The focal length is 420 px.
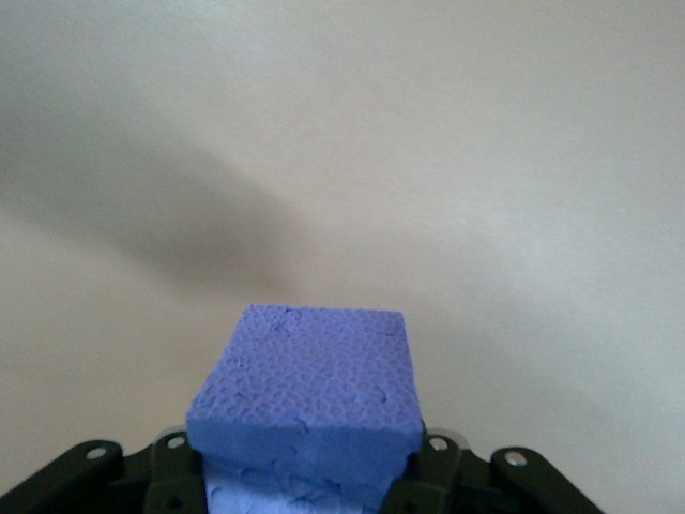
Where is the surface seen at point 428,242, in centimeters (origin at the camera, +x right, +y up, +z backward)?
(5.5, 1.3, -27.8)

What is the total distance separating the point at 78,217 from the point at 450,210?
0.781 ft

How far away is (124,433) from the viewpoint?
1.016 ft

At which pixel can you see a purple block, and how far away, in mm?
(304,391), 116 mm

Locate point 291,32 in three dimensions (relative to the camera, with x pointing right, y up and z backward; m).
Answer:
(-0.031, 0.131, -0.237)

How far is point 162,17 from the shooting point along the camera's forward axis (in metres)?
0.23

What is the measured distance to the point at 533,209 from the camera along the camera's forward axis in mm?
274

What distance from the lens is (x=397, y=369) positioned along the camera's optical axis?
128 mm

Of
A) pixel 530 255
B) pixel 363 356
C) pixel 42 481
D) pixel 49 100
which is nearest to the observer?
pixel 42 481

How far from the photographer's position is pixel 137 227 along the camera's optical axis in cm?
26.5

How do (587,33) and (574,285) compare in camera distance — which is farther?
(574,285)

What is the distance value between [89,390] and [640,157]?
1.350 ft

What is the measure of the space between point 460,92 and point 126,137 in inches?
8.02

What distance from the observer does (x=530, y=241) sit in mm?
281

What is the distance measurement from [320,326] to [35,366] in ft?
0.85

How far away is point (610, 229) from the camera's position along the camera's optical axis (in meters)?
0.28

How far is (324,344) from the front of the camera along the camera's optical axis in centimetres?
13.7
